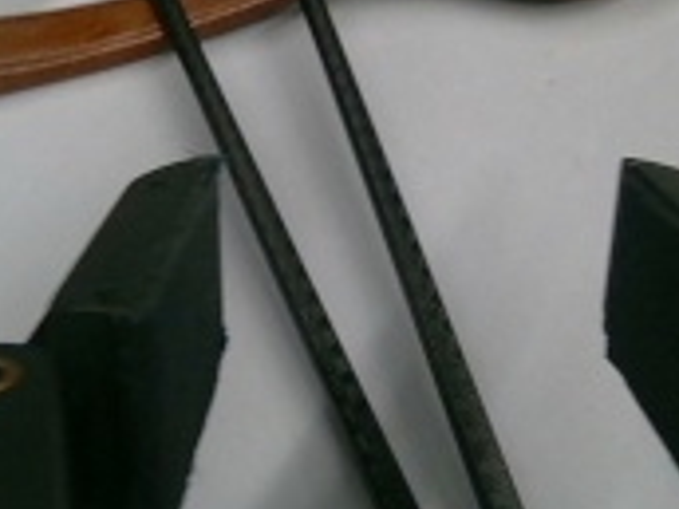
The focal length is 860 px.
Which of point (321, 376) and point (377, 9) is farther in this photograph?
point (377, 9)

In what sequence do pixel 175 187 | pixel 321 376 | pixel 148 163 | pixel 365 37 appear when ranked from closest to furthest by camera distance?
pixel 175 187 < pixel 321 376 < pixel 148 163 < pixel 365 37

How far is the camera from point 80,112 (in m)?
0.170

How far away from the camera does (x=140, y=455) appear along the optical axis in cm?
7.3

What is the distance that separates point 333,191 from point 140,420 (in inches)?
3.90

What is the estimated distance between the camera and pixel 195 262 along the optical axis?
86 mm

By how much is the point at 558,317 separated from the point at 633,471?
0.029m

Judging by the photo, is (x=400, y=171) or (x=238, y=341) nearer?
(x=238, y=341)

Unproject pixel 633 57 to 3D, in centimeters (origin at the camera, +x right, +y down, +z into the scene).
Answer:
(6.8, -4.6, 19.5)

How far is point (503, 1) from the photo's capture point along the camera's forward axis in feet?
0.655

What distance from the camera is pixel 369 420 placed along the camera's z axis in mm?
140

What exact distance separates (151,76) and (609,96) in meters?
0.100

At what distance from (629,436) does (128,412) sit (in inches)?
4.07

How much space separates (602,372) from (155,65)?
10.7cm

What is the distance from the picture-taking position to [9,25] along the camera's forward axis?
0.550ft

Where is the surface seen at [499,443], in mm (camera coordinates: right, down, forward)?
(25, 30, 139)

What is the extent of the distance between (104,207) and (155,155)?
0.049 feet

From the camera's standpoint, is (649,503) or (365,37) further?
(365,37)

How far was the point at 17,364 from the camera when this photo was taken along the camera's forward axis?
0.069 meters

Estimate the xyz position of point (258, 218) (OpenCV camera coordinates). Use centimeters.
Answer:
(-1.5, -0.7, 15.6)

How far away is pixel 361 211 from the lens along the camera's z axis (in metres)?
0.165

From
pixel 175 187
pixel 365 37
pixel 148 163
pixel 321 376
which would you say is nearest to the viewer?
pixel 175 187

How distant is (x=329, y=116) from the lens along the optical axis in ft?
0.577
